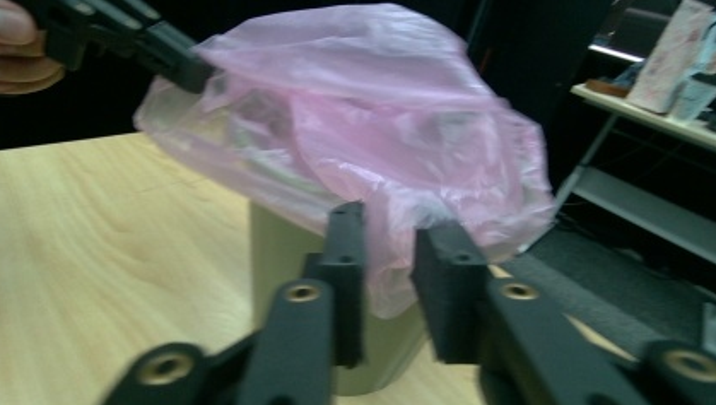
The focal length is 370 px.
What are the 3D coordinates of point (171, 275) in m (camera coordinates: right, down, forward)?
(-0.181, 0.072, 0.359)

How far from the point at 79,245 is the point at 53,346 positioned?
0.117 meters

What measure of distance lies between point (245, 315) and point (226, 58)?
0.230 meters

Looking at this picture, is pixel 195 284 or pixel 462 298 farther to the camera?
pixel 195 284

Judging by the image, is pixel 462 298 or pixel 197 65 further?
pixel 197 65

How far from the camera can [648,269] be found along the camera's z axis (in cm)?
180.8

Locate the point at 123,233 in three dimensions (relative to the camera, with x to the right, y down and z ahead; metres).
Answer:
(-0.249, 0.033, 0.391)

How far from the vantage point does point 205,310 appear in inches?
13.25

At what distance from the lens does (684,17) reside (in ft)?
3.653

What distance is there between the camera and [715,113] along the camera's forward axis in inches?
50.55

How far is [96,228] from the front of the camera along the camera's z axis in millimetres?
388

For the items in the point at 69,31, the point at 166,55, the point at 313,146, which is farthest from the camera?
the point at 166,55

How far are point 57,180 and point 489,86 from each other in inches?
72.80

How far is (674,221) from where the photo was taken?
62.19 inches

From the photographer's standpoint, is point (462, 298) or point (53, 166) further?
point (53, 166)

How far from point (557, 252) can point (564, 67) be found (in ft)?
2.749

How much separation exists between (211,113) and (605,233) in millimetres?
2179

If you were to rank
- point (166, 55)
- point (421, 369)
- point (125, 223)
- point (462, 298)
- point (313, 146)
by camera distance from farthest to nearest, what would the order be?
1. point (125, 223)
2. point (421, 369)
3. point (166, 55)
4. point (313, 146)
5. point (462, 298)

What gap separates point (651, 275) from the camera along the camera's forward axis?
176.8 cm

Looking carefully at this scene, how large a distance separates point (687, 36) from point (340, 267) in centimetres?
152.1

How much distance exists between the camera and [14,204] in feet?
1.283

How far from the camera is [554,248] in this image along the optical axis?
1.784 metres

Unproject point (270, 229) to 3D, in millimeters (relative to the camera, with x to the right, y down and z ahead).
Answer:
(-56, 17, 237)
